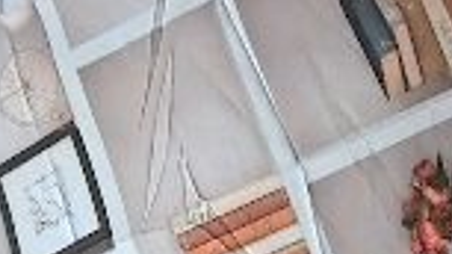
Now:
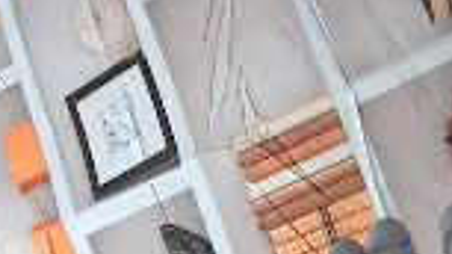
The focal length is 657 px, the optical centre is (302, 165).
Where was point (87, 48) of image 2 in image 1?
[14, 118]
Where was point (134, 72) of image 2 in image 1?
[65, 144]
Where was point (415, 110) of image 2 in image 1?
[369, 191]
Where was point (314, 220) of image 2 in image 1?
out of view
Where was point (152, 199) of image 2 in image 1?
out of view
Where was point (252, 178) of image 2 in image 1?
out of view
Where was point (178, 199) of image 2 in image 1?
out of view
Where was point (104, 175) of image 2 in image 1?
out of view
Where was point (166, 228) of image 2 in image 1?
out of view
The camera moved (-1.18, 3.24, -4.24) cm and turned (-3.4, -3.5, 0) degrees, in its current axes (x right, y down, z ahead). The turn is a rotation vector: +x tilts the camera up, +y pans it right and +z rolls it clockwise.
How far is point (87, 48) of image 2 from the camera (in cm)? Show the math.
Match in image 1: (14, 118)
Lens distortion: small, but non-square pixels can throw off triangulation
Depth by eye: about 67.1 cm
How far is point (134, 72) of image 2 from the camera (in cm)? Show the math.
Match in image 1: (65, 144)
Lens distortion: small, but non-square pixels can throw off triangulation
Depth by eye: about 65.5 cm
